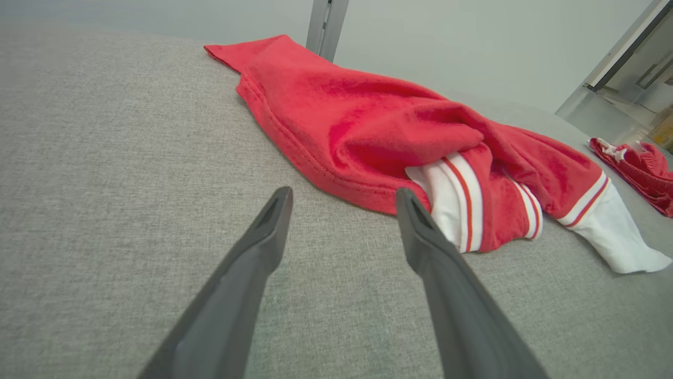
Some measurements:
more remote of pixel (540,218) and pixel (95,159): pixel (540,218)
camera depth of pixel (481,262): 17.5 cm
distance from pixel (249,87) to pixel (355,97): 8.8 cm
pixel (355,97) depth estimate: 20.0 cm
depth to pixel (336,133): 17.5 cm
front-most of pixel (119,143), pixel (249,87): pixel (119,143)
